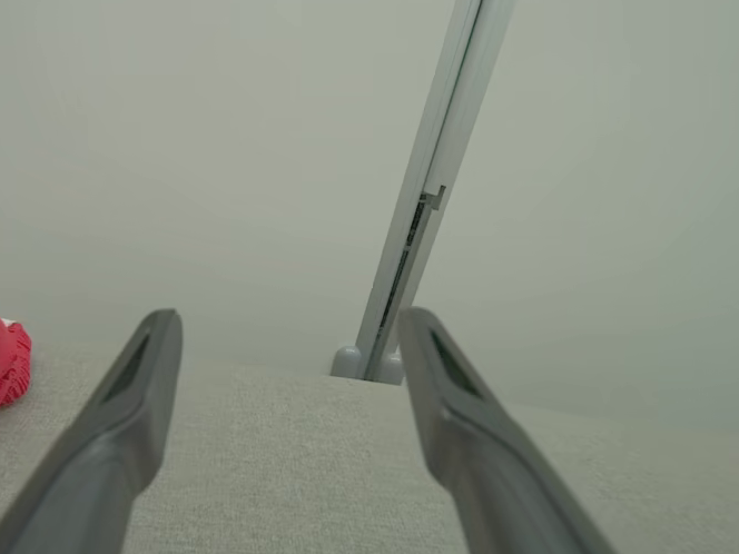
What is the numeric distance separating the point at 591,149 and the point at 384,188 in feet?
0.94

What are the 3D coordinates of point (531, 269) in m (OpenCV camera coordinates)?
(0.233, -0.010, 0.824)

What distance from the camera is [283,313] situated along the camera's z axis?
76.7 cm

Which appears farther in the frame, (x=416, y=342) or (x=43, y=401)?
(x=43, y=401)

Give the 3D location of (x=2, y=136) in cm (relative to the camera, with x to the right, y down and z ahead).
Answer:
(-44.1, -17.1, 60.7)

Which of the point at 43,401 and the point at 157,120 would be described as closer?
the point at 43,401

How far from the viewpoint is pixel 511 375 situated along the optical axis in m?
0.88

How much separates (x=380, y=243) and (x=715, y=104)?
49.4 centimetres

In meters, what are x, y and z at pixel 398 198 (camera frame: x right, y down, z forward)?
(0.039, -0.105, 0.748)

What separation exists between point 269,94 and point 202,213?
174mm

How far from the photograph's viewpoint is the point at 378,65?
683mm

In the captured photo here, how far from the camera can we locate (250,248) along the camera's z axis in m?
0.72

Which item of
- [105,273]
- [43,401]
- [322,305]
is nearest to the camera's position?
[43,401]

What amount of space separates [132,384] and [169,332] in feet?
0.05

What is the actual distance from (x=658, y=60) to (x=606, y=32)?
0.09m

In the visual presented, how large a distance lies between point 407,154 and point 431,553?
537mm

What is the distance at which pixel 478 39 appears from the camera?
2.301 ft

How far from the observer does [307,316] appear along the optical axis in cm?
77.8

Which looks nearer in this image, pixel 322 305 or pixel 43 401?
pixel 43 401

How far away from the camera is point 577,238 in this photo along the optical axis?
0.82 metres

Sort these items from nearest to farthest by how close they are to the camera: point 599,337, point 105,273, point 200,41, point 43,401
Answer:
point 43,401 → point 200,41 → point 105,273 → point 599,337

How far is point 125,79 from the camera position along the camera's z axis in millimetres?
619

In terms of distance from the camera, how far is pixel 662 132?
792mm
